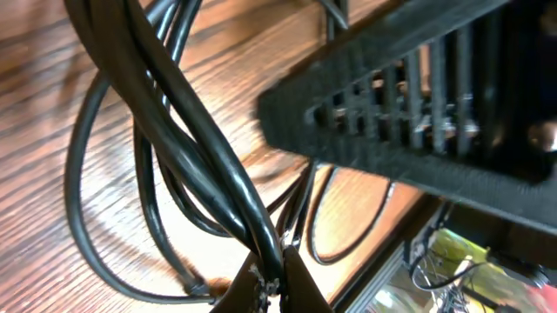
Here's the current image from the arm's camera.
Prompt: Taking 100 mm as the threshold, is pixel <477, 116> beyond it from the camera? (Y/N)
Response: N.

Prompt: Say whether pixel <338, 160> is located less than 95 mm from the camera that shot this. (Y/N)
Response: Y.

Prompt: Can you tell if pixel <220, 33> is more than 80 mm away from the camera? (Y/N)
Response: Y.

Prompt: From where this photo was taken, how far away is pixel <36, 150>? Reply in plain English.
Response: That's 96 mm.

